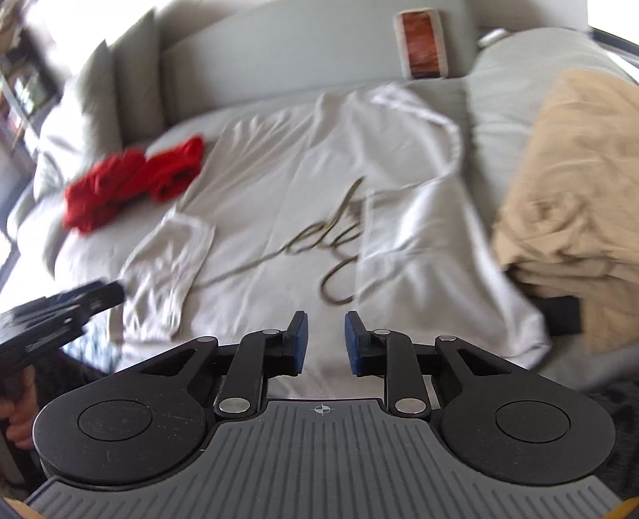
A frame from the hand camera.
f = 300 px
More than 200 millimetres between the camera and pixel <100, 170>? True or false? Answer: True
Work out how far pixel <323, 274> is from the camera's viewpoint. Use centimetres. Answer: 19.6 centimetres
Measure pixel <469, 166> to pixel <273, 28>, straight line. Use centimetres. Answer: 54.2 centimetres
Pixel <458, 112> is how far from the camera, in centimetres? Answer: 33.1 centimetres
